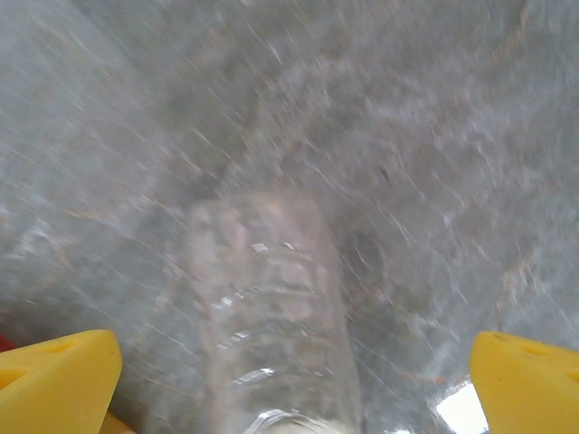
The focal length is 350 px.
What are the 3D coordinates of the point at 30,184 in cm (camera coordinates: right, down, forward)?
(-15.9, -1.8, 21.2)

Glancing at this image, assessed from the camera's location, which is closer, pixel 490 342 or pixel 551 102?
pixel 490 342

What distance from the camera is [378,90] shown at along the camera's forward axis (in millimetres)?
185

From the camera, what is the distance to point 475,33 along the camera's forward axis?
0.591ft

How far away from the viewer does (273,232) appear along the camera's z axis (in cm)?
18.5

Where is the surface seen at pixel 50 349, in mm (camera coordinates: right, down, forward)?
(-54, 30, 78)

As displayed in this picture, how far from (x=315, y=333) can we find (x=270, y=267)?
39 millimetres

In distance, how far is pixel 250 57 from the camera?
0.651 feet

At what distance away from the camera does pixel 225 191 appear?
0.192 m

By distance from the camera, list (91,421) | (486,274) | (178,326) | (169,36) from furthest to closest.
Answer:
(169,36)
(178,326)
(486,274)
(91,421)

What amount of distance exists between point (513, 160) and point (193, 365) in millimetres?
191

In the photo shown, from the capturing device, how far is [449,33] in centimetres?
18.2

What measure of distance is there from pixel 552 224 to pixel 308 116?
0.129 meters

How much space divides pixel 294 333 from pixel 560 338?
0.121 metres

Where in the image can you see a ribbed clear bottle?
[271, 316]

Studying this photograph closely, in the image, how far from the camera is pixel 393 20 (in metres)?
0.188

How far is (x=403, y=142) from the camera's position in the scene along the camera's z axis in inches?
7.06

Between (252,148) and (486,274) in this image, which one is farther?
(252,148)
